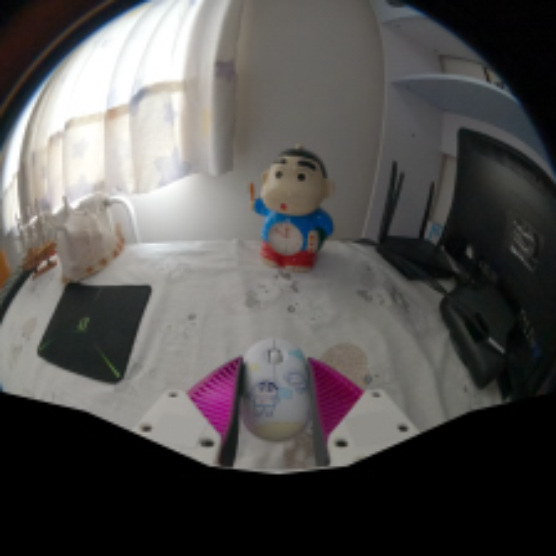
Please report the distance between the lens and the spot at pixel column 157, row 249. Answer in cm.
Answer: 45.5
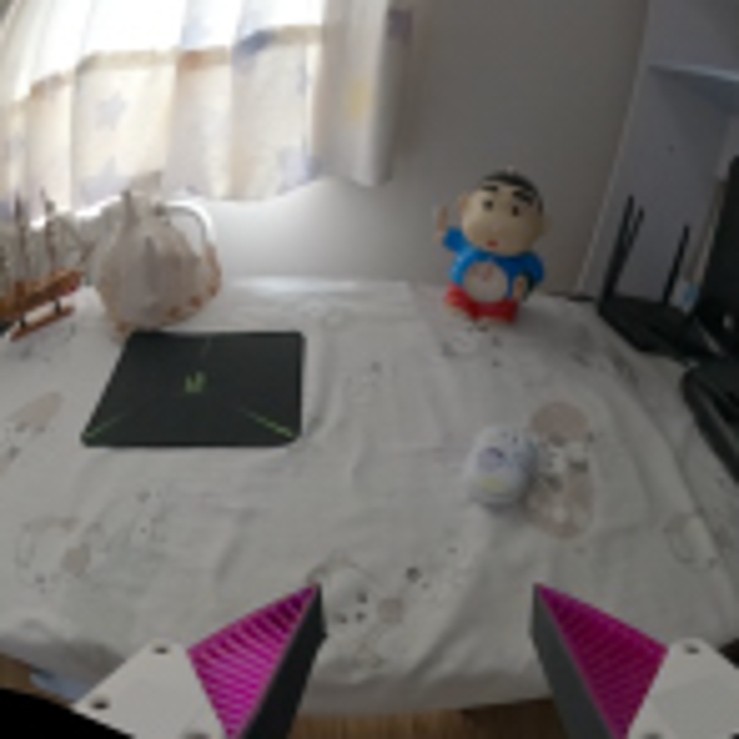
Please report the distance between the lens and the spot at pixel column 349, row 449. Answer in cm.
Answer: 41.9
